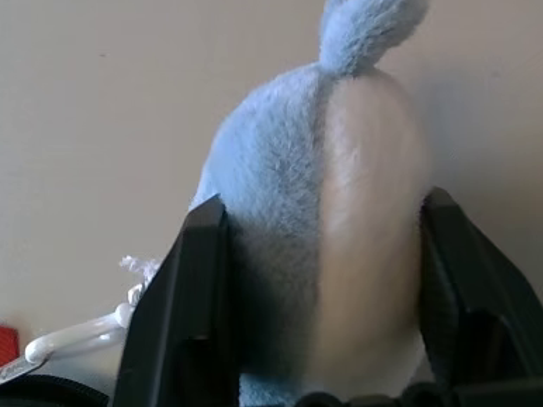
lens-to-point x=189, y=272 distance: 0.10 m
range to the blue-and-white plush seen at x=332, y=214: 0.11 m
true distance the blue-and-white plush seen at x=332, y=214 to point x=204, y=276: 0.03 m
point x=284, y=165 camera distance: 0.11 m
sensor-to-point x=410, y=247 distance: 0.12 m
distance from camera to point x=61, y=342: 0.21 m
